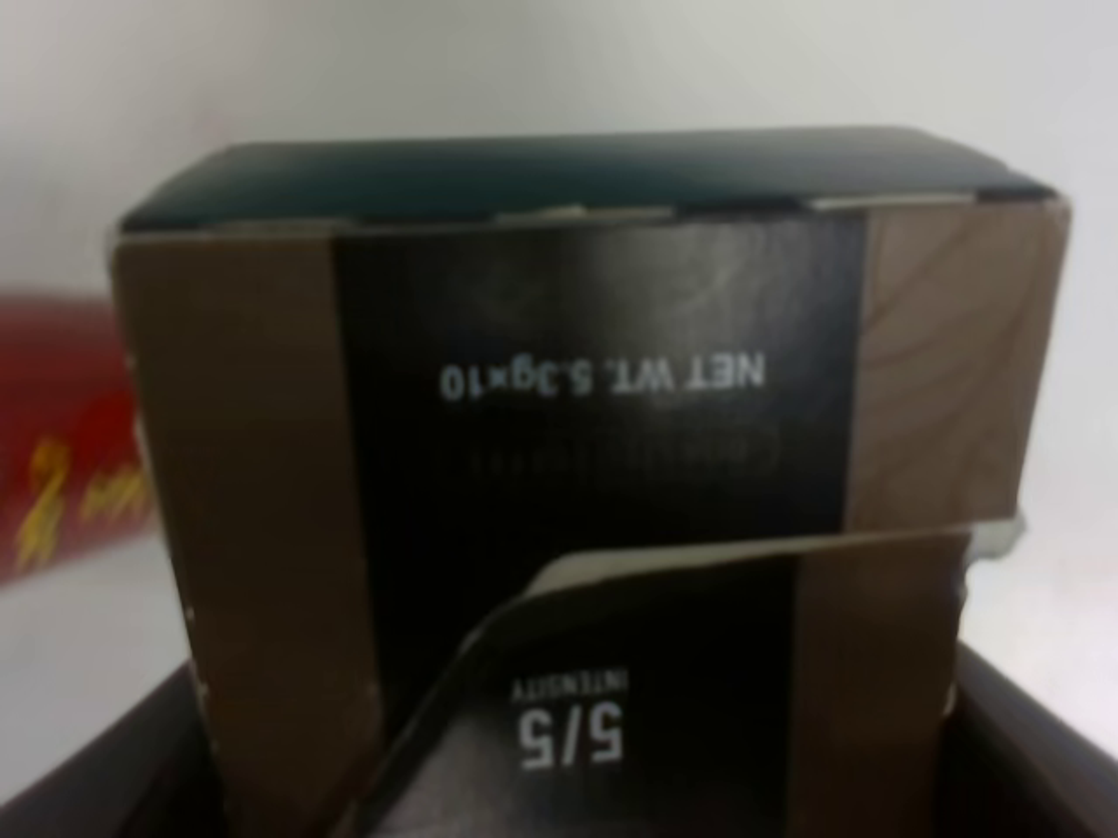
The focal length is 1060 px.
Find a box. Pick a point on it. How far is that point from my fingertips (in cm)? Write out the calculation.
Where the fingertips would meet: at (584, 684), depth ~ 12.0 cm
Box: at (441, 370), depth ~ 6.5 cm
Forward = object depth - fingertip depth = 6.5 - 12.0 = -5.5 cm
Right of the fingertips ~ -1.0 cm
Down from the fingertips ~ -3.3 cm
Straight-line distance = sqrt(forward**2 + right**2 + down**2) = sqrt((-5.5)**2 + (-1.0)**2 + (-3.3)**2) = 6.5 cm
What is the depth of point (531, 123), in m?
0.26
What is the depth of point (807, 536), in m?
0.07
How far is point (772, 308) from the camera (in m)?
0.07
